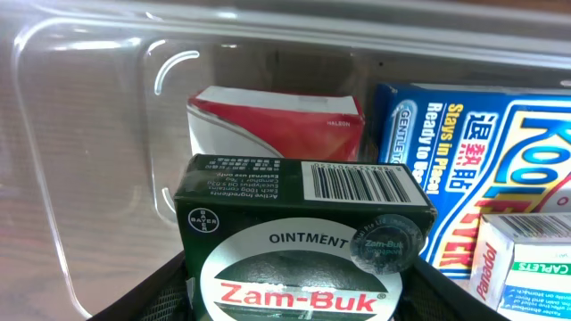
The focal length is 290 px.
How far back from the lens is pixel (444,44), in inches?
approximately 5.4 inches
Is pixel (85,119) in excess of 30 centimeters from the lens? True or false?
false
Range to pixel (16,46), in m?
approximately 0.142 meters
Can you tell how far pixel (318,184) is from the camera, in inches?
approximately 3.0 inches
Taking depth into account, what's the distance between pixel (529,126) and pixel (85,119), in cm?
approximately 21.3 centimeters
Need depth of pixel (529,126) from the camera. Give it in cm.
approximately 11.9 centimeters
